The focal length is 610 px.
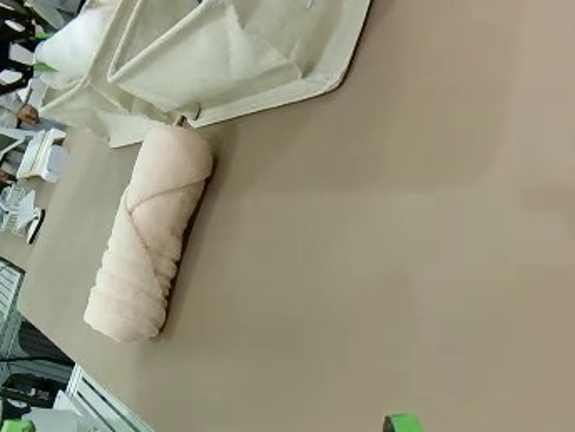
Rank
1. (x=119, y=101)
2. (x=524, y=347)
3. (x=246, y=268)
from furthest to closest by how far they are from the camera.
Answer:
1. (x=119, y=101)
2. (x=246, y=268)
3. (x=524, y=347)

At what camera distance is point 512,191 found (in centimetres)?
31.9

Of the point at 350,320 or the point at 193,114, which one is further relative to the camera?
the point at 193,114

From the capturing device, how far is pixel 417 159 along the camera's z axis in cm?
38.7

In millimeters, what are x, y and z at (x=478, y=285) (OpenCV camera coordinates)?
(103, 35, 314)

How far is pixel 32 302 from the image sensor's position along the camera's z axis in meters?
1.016

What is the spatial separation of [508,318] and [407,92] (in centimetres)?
19.0

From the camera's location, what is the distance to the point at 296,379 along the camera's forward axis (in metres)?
0.397

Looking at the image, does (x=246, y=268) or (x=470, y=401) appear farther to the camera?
(x=246, y=268)

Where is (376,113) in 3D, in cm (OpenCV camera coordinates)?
(6.6, -7.6, 43.9)

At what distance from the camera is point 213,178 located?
0.608 m

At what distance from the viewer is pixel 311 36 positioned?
0.472 m

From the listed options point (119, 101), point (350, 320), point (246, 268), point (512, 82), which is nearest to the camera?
point (512, 82)

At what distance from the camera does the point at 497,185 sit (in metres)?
0.328

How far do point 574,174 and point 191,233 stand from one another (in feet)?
1.296

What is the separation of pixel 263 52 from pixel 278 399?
0.856ft

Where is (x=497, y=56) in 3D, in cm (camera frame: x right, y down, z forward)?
(13.3, -10.2, 36.2)

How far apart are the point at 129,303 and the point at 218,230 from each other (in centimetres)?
10.7

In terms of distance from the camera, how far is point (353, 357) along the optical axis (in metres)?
0.364

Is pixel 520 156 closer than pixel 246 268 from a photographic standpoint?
Yes

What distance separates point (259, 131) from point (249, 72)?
0.079m

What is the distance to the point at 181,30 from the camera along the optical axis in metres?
0.475

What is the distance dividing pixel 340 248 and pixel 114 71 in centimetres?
37.5
